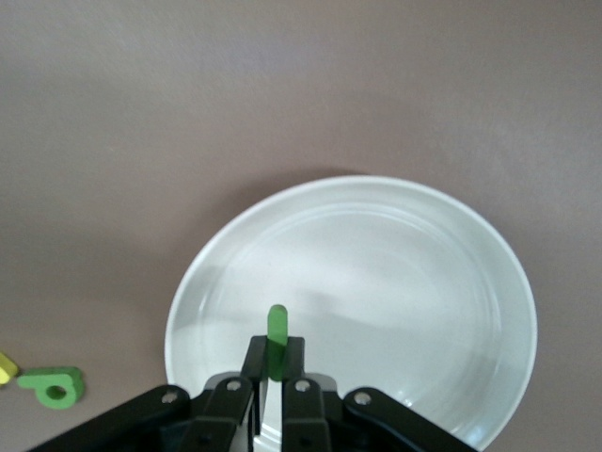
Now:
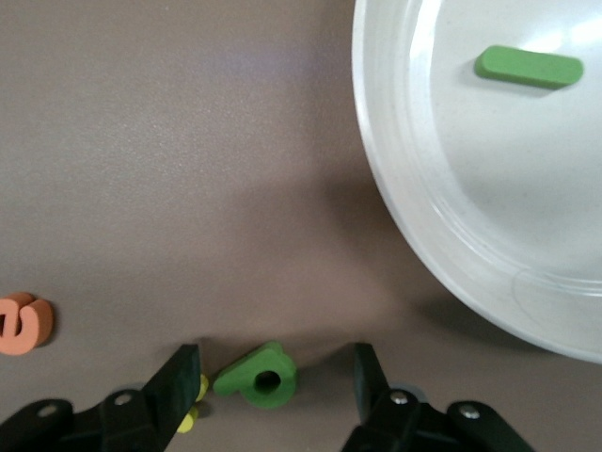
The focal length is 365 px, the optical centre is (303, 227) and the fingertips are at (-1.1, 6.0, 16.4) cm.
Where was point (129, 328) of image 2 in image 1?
out of view
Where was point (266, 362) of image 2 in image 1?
[61, 381]
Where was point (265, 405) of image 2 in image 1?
[48, 404]
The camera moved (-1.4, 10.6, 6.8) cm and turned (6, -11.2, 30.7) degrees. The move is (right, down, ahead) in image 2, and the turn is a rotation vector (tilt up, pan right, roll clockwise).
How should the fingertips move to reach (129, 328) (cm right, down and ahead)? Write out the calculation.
Match in image 1: out of view, so can't triangulate
Depth by eye ≈ 15.5 cm
Right of the camera = (x − centre x) × depth ÷ focal length = (129 − 303) × 15.5 ÷ 365 = -7.4 cm
Down from the camera = (y − centre y) × depth ÷ focal length = (328 − 227) × 15.5 ÷ 365 = 4.3 cm
From the fingertips = (right, down, depth) − fingertips = (-7.4, 4.3, 15.5) − (-1.1, 6.0, 16.4) = (-6.3, -1.7, -0.9) cm
If I closed now, would that point be between the fingertips? no
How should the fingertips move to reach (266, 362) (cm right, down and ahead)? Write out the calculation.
Match in image 1: (61, 381)
Lens distortion: small
Without the rotation = (61, 381) rotated by (-6, 11.2, -30.7) degrees = (254, 497)
Disparity in y = 497 − 362 = 135 px
Pixels from centre = 497 − 227 = 270 px
Depth = (focal length × move down − pixels from centre × move ahead) ÷ disparity = (365 × 10.6 − 270 × 6.8) ÷ 135 = (3869 − 1836) ÷ 135 = 2033 ÷ 135 = 15.1 cm
Right of the camera = (x − centre x) × depth ÷ focal length = (266 − 303) × 15.1 ÷ 365 = -1.5 cm
Down from the camera = (y − centre y) × depth ÷ focal length = (362 − 227) × 15.1 ÷ 365 = 5.6 cm
From the fingertips = (right, down, depth) − fingertips = (-1.5, 5.6, 15.1) − (-1.1, 6.0, 16.4) = (-0.4, -0.4, -1.3) cm
If I closed now, would that point be between the fingertips? yes
